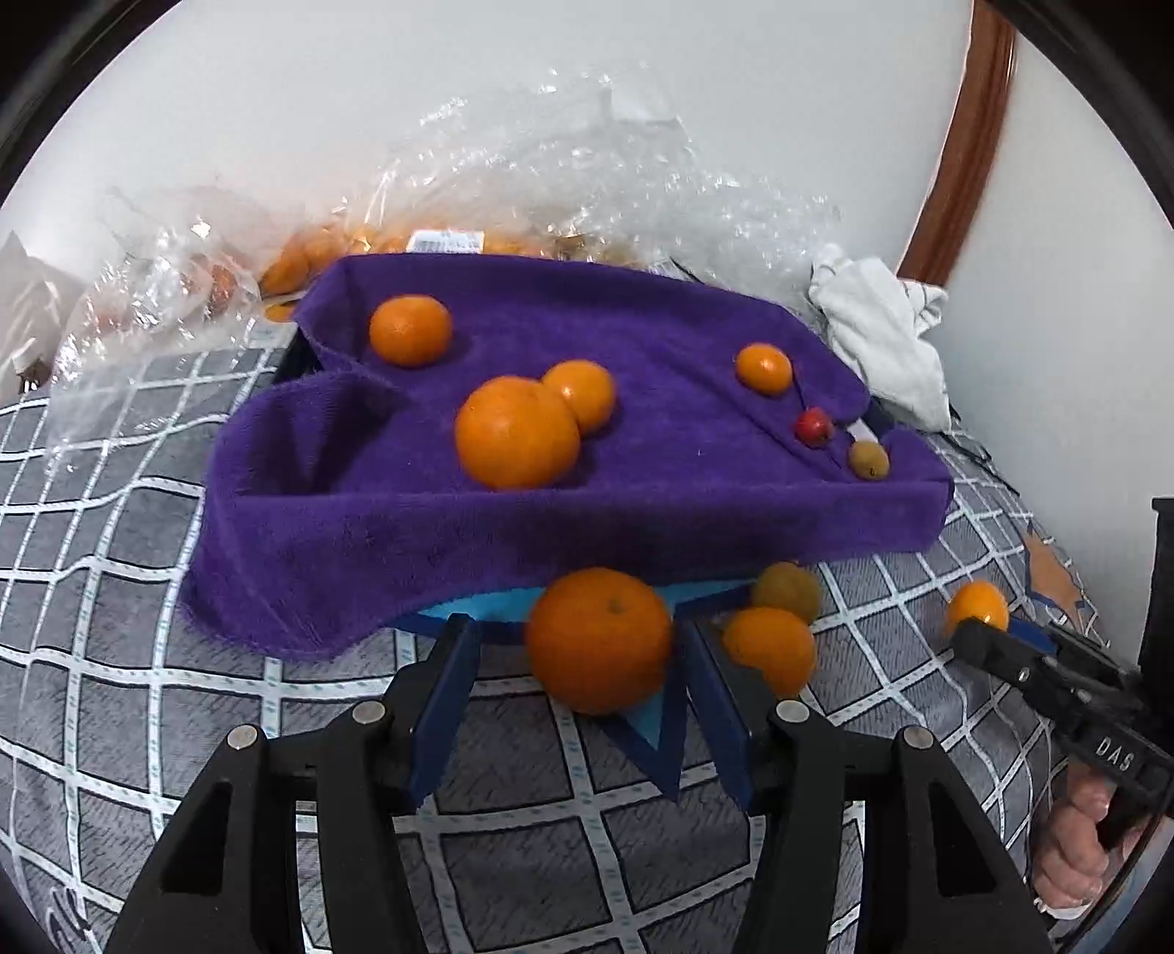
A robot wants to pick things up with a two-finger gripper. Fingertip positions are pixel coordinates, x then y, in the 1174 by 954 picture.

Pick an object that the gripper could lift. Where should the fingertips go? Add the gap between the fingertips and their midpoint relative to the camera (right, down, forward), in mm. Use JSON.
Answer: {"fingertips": [[351, 349], [471, 342]], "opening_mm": 61, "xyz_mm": [-84, -82, 204]}

